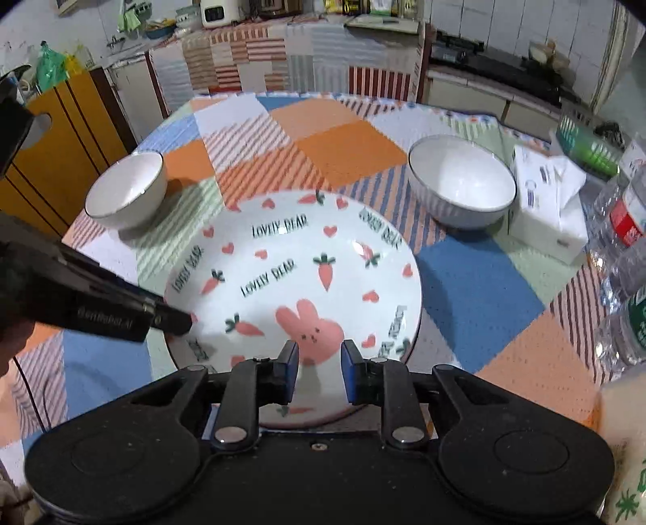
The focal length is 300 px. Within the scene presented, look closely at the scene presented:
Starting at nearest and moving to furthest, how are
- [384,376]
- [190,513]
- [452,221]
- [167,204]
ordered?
[190,513], [384,376], [452,221], [167,204]

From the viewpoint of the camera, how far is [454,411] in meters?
0.065

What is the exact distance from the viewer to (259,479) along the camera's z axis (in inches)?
1.79

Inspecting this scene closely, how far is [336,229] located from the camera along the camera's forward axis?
0.260 m

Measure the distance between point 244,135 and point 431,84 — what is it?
939 mm

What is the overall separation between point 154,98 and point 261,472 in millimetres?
1911

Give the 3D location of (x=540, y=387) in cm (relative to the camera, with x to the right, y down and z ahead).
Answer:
(19.2, 9.4, 19.9)

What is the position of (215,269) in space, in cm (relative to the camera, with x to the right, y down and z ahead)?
(-9.0, -0.9, 24.8)

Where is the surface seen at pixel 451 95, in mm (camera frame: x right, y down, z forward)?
(522, -731, 948)

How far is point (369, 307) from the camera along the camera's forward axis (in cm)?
22.7

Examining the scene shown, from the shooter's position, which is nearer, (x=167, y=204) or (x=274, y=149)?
(x=167, y=204)

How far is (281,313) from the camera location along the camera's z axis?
0.770 ft

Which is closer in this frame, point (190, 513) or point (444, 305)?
point (190, 513)

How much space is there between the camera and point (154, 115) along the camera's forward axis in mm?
1419

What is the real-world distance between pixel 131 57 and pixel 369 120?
64.94 inches

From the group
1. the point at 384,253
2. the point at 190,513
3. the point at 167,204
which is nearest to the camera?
the point at 190,513

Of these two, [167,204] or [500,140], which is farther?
[500,140]

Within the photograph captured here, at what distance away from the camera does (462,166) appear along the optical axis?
11.73 inches

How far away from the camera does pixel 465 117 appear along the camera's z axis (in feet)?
1.383

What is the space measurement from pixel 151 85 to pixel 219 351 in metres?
1.765

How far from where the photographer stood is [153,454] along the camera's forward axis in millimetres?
45

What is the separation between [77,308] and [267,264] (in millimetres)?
177

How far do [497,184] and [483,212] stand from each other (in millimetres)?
72
